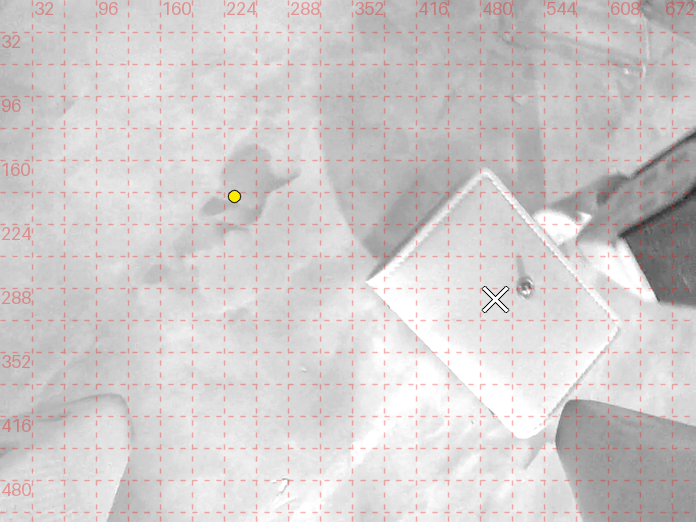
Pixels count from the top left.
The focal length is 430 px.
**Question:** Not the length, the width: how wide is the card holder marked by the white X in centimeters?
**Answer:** roughly 7.4 cm

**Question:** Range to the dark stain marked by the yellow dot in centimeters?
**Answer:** roughly 18.5 cm

